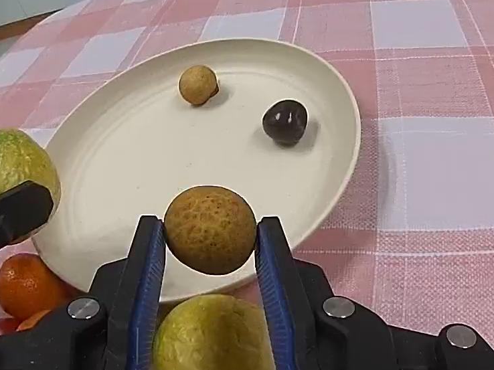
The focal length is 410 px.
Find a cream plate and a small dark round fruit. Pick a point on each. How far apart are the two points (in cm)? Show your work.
Cream plate: at (134, 143), depth ≈ 26.9 cm
Small dark round fruit: at (287, 119), depth ≈ 21.7 cm
Difference in the image plane ≈ 9.2 cm
Depth difference = 26.9 − 21.7 = 5.2 cm
Distance = √(difference in the image plane² + depth difference²) = √(9.2² + 5.2²) = 10.6 cm
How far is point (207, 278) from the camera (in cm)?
18.1
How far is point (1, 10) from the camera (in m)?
1.801
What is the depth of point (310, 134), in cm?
22.6
